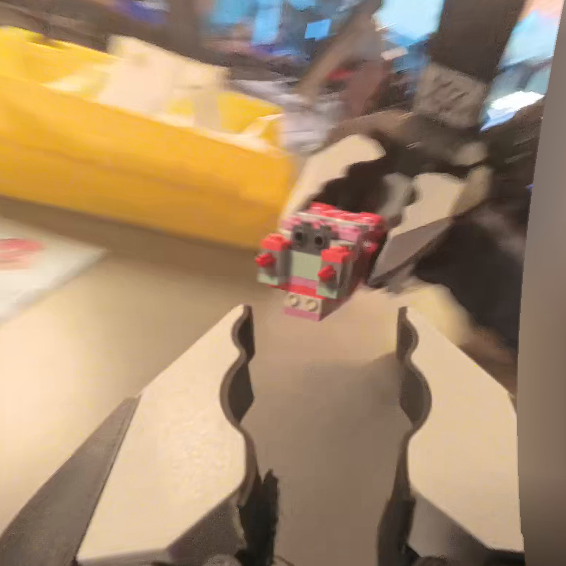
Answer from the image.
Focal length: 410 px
Operator: I'm trying to figure out how much farther back the spot at (246, 32) is than the spot at (366, 361). Any idea?
1. 3177 mm
2. 4692 mm
Robot: 2. 4692 mm
Operator: I'm trying to figure out how much farther back the spot at (297, 108) is than the spot at (16, 311). Any idea?
1. 2398 mm
2. 4823 mm
3. 1192 mm
4. 9702 mm
Robot: 3. 1192 mm
Operator: I'm trying to figure out how much farther back the spot at (451, 36) is than the spot at (196, 500). Any idea?
1. 179 mm
2. 269 mm
3. 404 mm
Robot: 1. 179 mm
Operator: Checking: how far is the spot at (314, 516) from my camera right now?
1. 108 mm
2. 176 mm
Robot: 2. 176 mm
Operator: The spot at (366, 361) is how far from the spot at (451, 36)?
1. 209 mm
2. 118 mm
3. 371 mm
Robot: 1. 209 mm
Operator: distance the spot at (16, 311) and the spot at (314, 516)
1. 118 mm
2. 217 mm
Robot: 2. 217 mm
